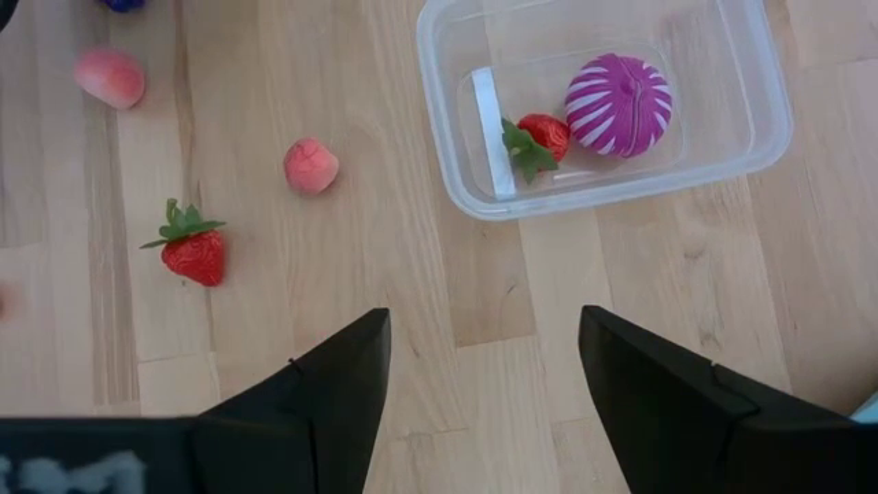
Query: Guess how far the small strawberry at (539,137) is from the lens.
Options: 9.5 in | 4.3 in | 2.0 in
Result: 9.5 in
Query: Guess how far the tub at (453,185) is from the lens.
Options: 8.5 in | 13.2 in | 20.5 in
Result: 8.5 in
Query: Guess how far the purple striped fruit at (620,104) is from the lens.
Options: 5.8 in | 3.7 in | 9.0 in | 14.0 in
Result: 9.0 in
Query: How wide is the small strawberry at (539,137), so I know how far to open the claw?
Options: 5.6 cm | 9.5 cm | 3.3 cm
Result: 3.3 cm
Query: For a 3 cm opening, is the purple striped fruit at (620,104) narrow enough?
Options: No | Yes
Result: No
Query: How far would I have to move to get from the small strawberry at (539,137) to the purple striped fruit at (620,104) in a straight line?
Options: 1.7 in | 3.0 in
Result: 1.7 in
